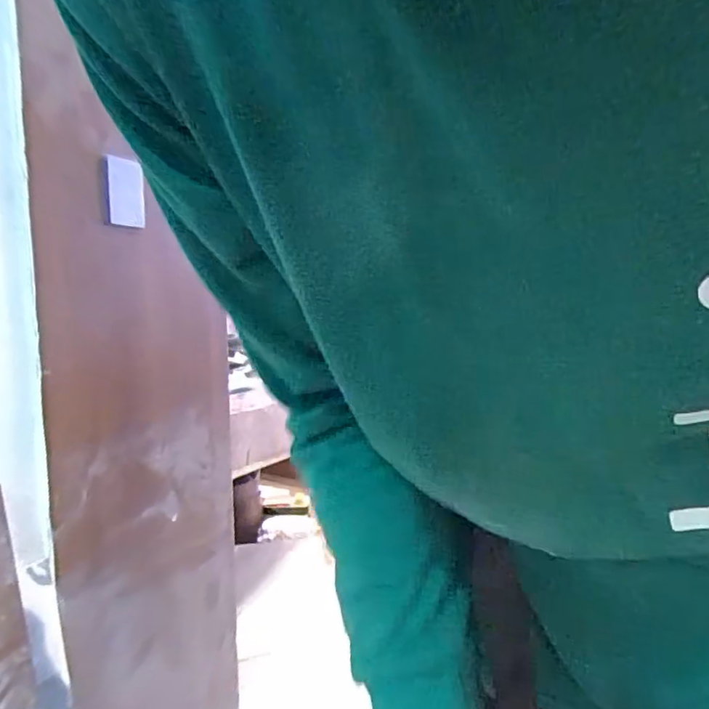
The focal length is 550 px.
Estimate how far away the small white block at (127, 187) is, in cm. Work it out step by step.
Endpoints: (123, 157), (125, 227)
Real size ≈ 12.3 cm
Apparent size = √((125 − 123)² + (227 − 157)²) = 70 px
Depth = focal length × real size / apparent size = 550 × 12.3 / 70 = 96.6 cm
